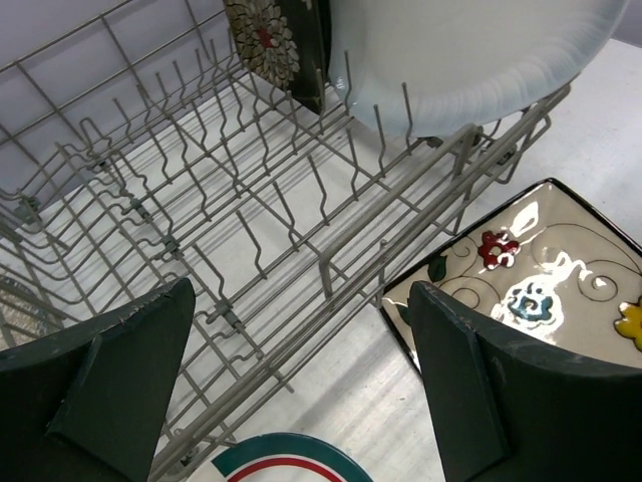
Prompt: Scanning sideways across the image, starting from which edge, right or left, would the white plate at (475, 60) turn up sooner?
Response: right

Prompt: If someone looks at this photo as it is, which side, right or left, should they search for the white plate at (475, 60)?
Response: right

